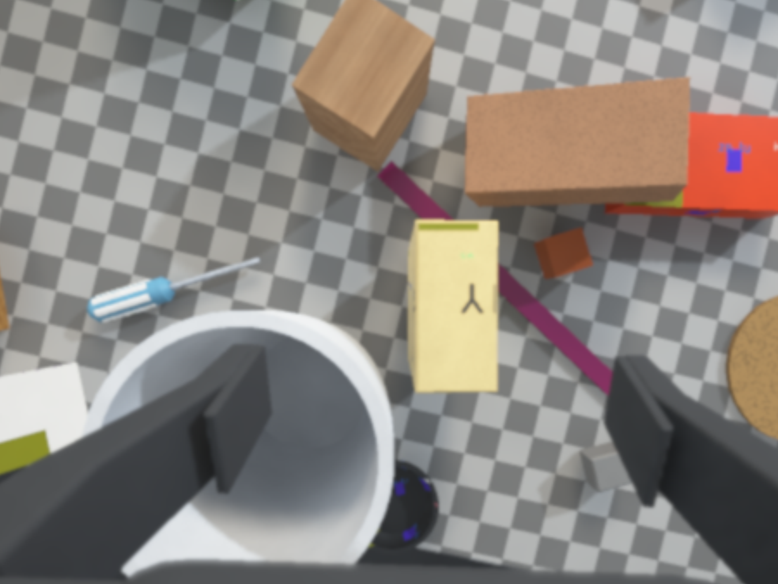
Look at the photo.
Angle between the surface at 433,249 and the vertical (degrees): 90
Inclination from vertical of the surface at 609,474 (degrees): 90
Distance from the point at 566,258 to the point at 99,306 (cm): 24.7
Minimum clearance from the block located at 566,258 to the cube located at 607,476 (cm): 10.2
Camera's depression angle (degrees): 89
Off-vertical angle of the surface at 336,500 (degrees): 4
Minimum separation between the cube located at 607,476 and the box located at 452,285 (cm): 9.0
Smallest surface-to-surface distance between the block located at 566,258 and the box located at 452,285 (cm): 4.5
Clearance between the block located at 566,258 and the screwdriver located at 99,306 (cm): 15.3
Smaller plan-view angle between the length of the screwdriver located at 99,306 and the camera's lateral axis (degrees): 18
